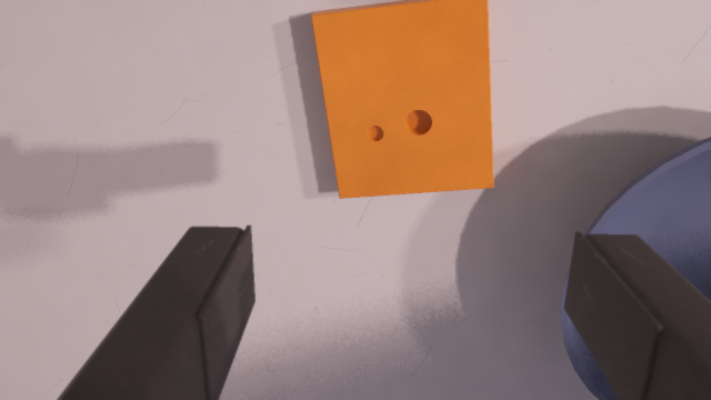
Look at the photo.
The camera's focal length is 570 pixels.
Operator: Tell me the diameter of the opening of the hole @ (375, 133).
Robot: 0.8 centimeters
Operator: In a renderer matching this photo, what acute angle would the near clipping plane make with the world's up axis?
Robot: 64°
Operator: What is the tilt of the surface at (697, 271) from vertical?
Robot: 90°
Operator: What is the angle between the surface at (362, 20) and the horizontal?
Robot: 0°
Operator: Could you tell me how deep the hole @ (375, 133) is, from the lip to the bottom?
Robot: 0.4 centimeters
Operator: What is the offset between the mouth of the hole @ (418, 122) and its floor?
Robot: 0.7 centimeters
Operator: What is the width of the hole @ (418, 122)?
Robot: 1.2 centimeters
